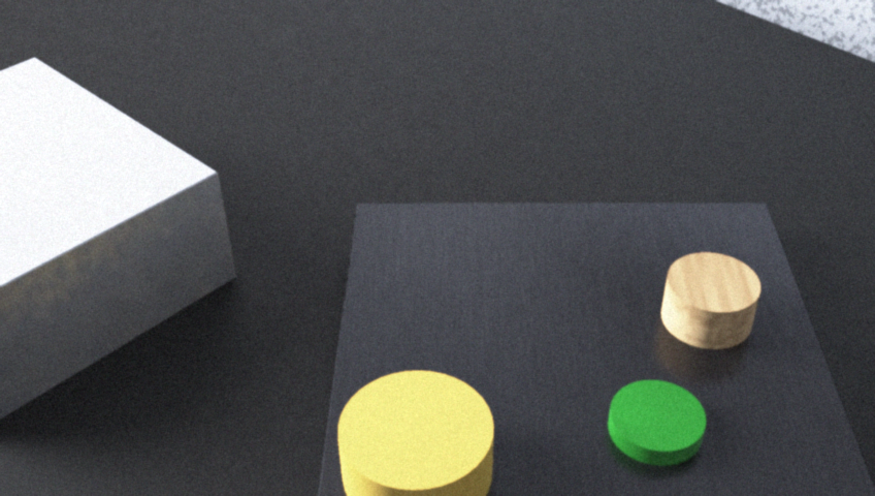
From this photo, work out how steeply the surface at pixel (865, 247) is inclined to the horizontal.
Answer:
roughly 0°
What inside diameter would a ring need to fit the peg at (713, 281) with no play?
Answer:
roughly 3.1 centimetres
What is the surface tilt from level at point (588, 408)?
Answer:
roughly 0°
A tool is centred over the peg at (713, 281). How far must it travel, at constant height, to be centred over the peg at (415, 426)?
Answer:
roughly 12.1 centimetres
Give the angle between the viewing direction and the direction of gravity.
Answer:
roughly 51°
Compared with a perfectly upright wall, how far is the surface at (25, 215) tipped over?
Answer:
roughly 90°
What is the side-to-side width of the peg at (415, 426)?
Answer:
roughly 4.6 centimetres
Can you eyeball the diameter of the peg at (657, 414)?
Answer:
roughly 3.0 centimetres
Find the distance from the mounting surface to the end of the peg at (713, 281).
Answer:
roughly 1.7 centimetres
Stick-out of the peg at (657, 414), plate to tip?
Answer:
roughly 0.7 centimetres
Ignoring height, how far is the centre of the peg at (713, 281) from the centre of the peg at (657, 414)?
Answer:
roughly 5.7 centimetres
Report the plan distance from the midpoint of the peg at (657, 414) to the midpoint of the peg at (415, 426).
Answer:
roughly 7.7 centimetres
